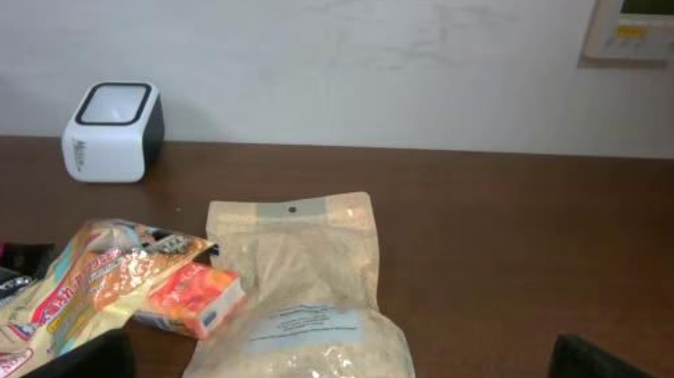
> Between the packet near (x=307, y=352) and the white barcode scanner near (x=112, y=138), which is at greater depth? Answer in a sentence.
The white barcode scanner is the more distant one.
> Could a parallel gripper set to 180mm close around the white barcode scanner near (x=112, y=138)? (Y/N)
Y
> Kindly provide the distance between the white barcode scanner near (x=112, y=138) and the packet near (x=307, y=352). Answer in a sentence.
It's about 361mm.
